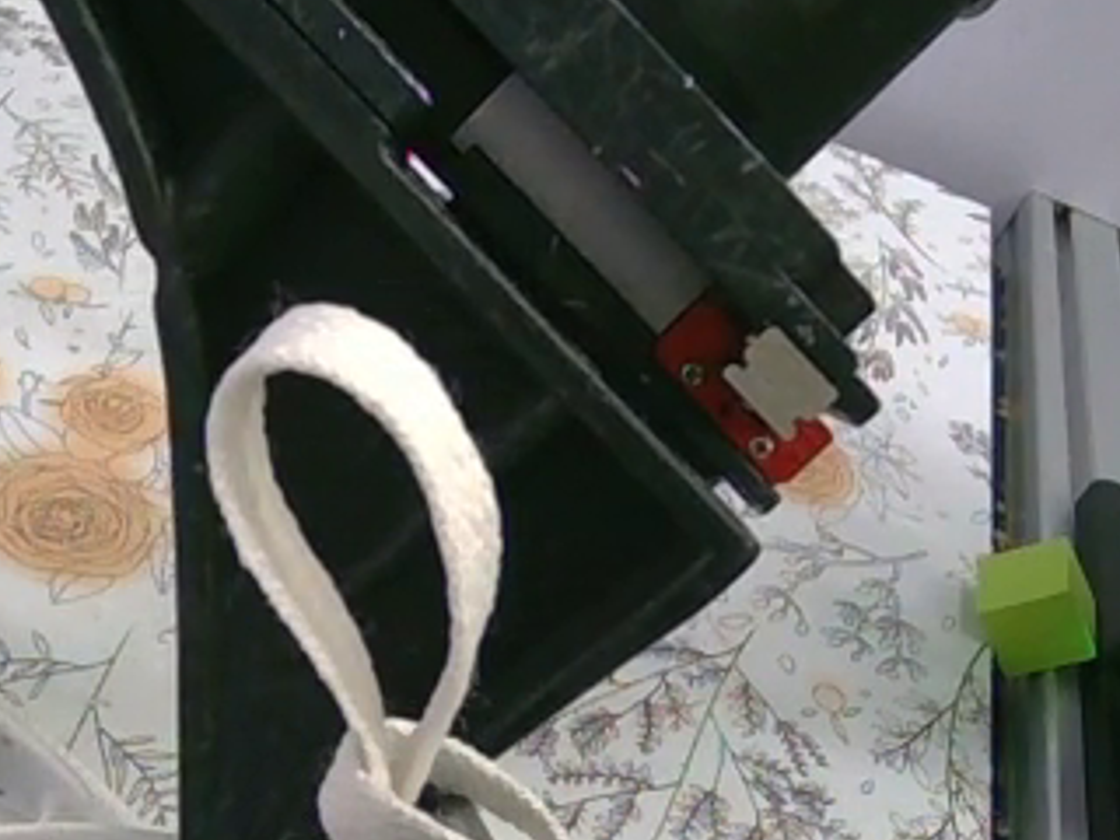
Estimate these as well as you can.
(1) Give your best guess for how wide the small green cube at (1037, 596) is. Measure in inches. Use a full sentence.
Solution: For the small green cube at (1037, 596), the width is 1.1 inches.
